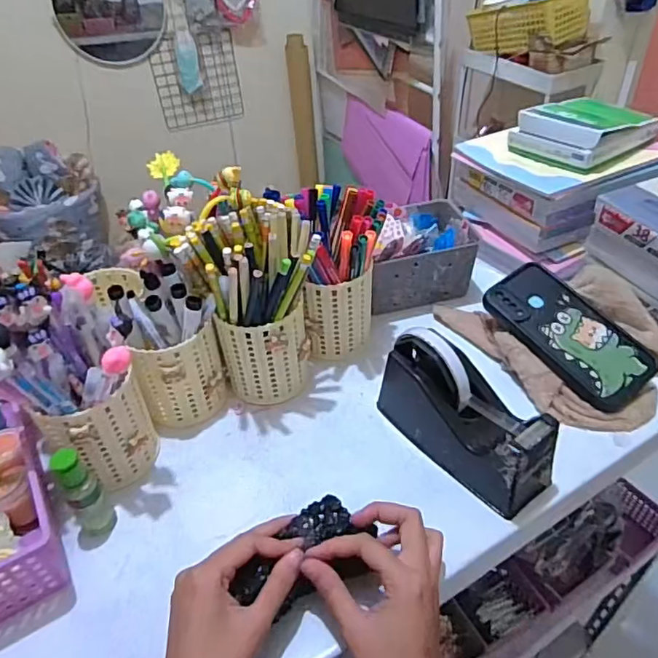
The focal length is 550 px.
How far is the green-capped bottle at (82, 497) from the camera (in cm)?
42.3
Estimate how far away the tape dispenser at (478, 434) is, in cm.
45.7
